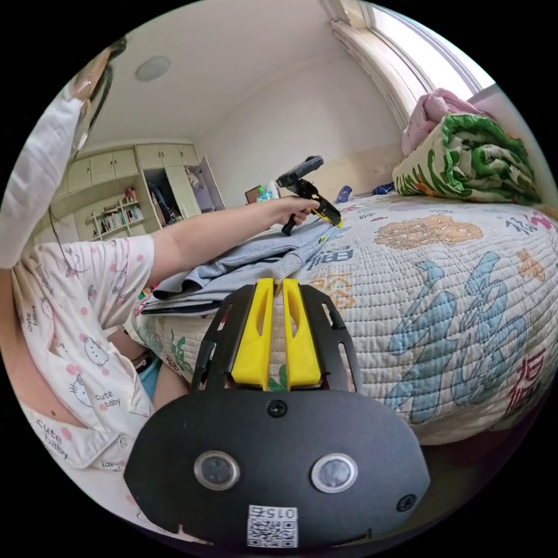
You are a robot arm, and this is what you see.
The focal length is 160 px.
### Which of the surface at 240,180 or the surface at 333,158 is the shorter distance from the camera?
surface at 333,158

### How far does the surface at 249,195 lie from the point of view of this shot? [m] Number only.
3.97

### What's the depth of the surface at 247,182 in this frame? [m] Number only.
3.82

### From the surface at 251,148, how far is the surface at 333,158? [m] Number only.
2.08

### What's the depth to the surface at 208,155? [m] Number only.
3.74

